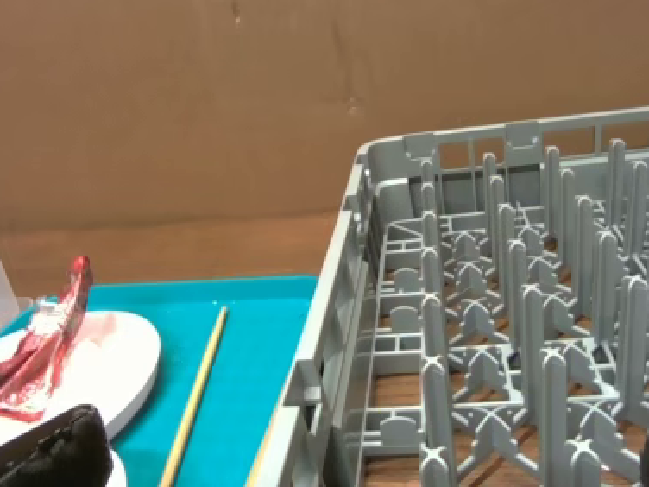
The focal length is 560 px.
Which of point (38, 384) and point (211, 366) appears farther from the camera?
point (211, 366)

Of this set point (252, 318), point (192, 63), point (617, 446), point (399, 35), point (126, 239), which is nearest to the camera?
point (617, 446)

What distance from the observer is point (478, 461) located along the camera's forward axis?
0.292 metres

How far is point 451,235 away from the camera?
507 millimetres

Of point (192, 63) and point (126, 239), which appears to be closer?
point (192, 63)

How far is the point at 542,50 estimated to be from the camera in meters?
0.535

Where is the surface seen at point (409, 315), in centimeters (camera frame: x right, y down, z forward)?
(6.4, 5.3, 41.1)

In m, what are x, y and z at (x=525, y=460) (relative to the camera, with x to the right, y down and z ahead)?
(0.105, 0.113, 0.285)

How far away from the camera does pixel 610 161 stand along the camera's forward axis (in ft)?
1.522

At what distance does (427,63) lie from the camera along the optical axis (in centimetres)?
56.6

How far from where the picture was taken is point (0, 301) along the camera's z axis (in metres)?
0.537

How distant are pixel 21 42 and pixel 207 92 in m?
0.225

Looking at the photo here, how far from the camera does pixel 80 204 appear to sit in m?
0.749

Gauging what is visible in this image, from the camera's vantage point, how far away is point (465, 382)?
358mm

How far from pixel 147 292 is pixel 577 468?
432 mm

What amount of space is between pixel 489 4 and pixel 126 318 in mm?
438

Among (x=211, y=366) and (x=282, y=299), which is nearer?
(x=211, y=366)

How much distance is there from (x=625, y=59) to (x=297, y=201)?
0.382m

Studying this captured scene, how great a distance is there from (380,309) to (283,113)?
0.940 feet

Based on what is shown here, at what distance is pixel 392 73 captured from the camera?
579mm

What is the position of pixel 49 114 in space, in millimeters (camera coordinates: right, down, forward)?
(-328, -155, 697)

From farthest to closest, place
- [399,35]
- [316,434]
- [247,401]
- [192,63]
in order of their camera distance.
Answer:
[192,63] > [399,35] > [247,401] > [316,434]

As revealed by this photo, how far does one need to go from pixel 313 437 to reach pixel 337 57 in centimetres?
44.1
